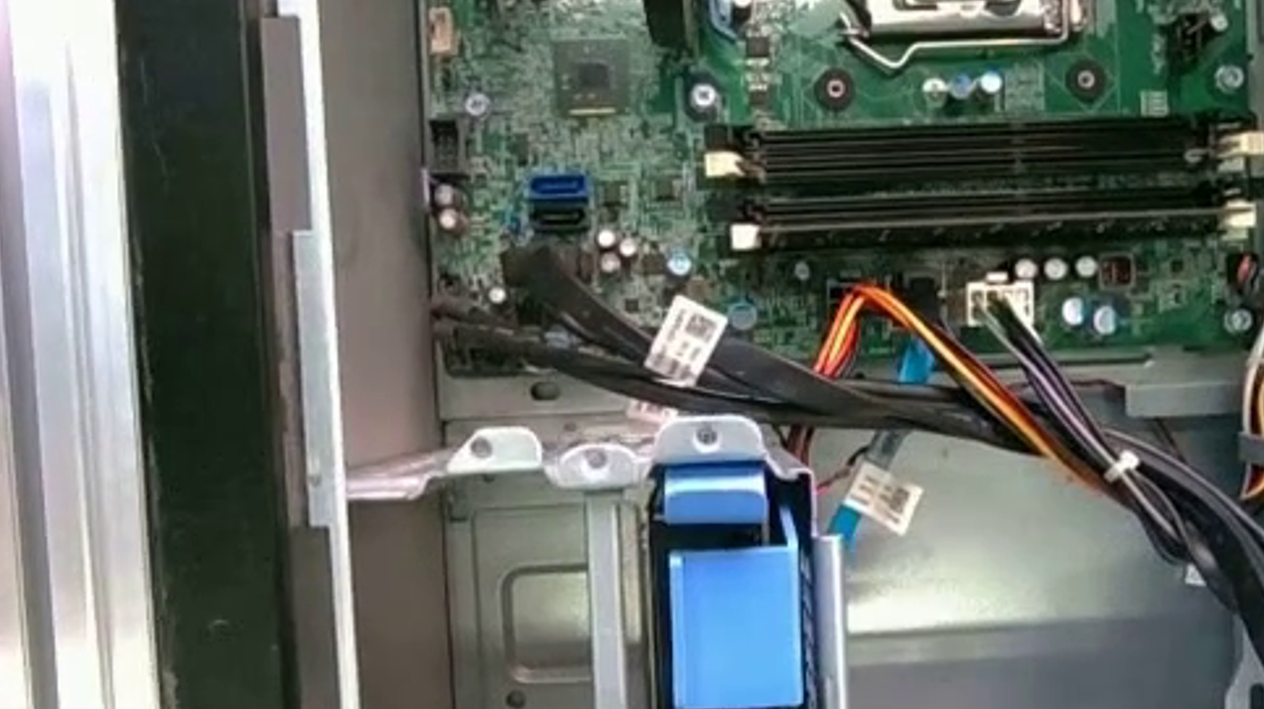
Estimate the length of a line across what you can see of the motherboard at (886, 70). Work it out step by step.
Actual span ≈ 24.1 cm
Edge pixels: (430, 70), (1246, 70)
Span in the image = 1246 - 430 = 816 px
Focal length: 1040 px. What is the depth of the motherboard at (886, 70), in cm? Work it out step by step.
Depth = focal length · actual span / span in the image = 1040 · 24.1 / 816 = 30.7 cm
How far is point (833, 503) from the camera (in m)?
0.274
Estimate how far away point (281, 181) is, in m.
0.152
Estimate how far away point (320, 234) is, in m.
0.154
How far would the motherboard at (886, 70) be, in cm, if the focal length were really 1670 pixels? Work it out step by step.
Depth = focal length · actual span / span in the image = 1670 · 24.1 / 816 = 49.3 cm
